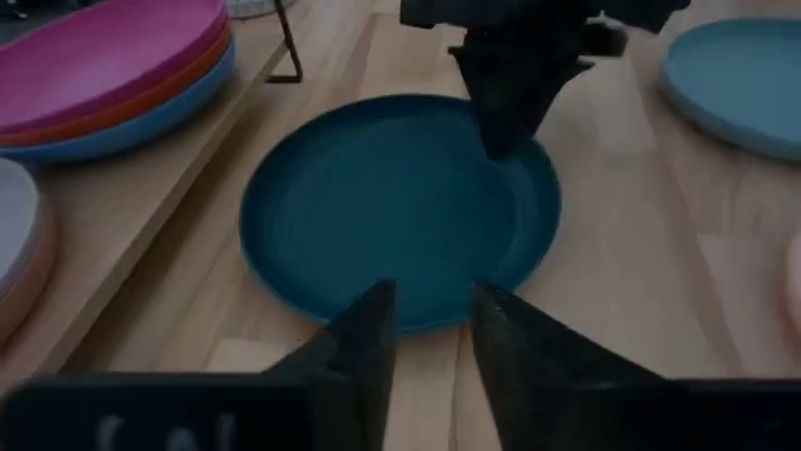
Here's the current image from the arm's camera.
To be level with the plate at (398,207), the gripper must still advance 17.0 centimetres.
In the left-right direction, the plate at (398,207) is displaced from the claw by 1.4 centimetres to the left.
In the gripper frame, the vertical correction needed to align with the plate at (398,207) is 2.5 centimetres down.
